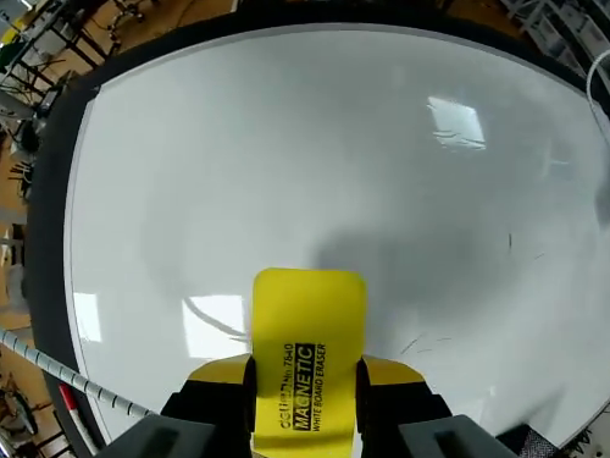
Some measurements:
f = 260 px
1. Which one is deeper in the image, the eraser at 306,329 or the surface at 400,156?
the surface at 400,156
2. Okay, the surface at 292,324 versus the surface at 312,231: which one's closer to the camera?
the surface at 292,324
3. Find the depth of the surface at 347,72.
~7.9 inches
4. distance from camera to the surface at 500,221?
~6.9 inches
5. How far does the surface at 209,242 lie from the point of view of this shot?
~7.3 inches
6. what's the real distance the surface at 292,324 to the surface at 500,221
~7.7 inches
